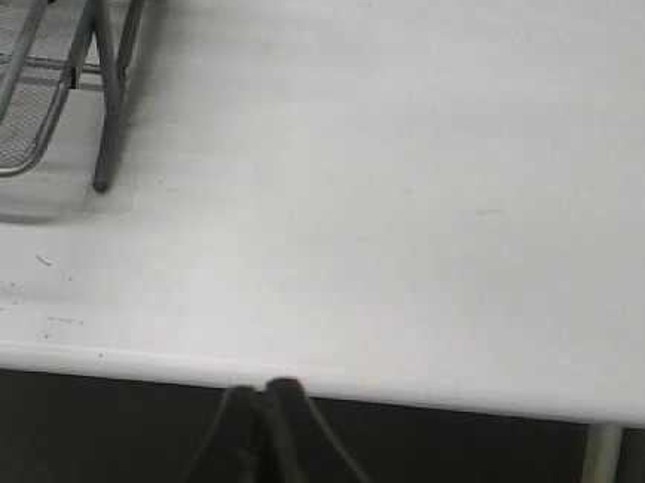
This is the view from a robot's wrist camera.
Compute the depth of the point at (543,121) in camera coordinates.
Answer:
0.521 m.
Compute the depth of the point at (644,131) in camera coordinates.
Answer:
0.524 m.
Compute the depth of the point at (485,265) in camera coordinates.
Answer:
0.450 m.
Compute the depth of the point at (635,244) in camera coordinates.
Answer:
0.470 m.
Compute the depth of the point at (196,456) in camera coordinates.
Answer:
0.090 m.
Compute the depth of the point at (162,415) in camera coordinates.
Answer:
1.041 m.
